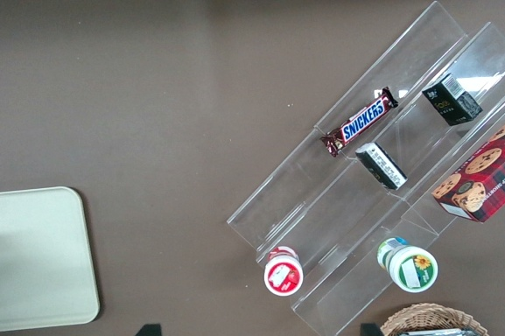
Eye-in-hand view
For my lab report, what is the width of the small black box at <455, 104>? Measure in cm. 4.4cm
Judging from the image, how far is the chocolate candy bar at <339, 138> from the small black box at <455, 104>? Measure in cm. 16.0cm
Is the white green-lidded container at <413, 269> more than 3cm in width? yes
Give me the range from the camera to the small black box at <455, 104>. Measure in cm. 45.8cm
